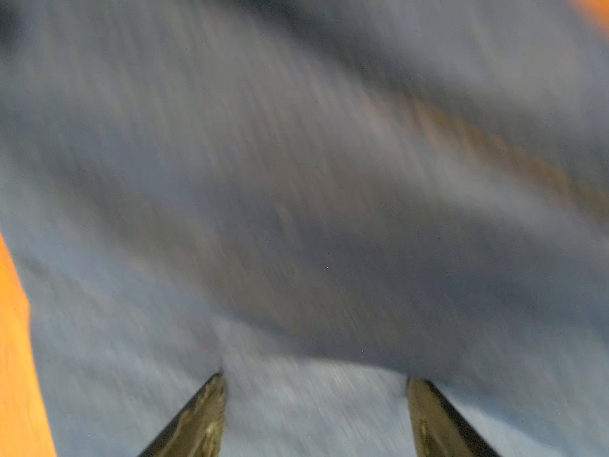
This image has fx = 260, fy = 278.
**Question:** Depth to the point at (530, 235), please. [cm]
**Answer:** 7.7 cm

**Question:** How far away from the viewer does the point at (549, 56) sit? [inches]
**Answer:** 2.6 in

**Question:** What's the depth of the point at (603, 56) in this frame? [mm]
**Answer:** 63 mm

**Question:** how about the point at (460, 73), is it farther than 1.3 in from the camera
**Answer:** Yes

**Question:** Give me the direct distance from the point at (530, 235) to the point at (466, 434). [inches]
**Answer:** 2.3 in

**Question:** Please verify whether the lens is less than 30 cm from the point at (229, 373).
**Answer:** Yes

